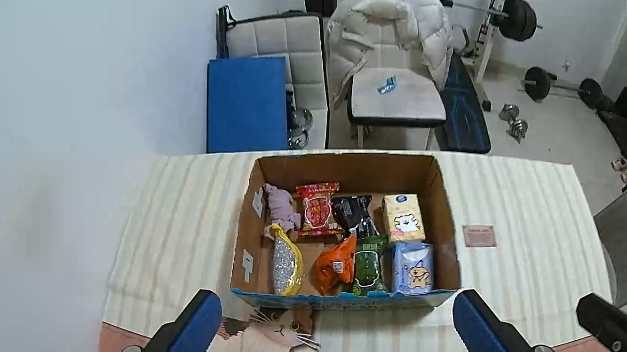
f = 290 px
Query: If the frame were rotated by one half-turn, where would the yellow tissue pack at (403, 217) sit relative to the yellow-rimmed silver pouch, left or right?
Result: Left
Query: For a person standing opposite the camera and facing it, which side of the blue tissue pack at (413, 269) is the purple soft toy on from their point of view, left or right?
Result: Right
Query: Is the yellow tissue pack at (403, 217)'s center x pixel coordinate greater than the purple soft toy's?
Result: Yes
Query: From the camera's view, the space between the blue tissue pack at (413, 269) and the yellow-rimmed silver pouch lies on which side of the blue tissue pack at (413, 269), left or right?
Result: Left
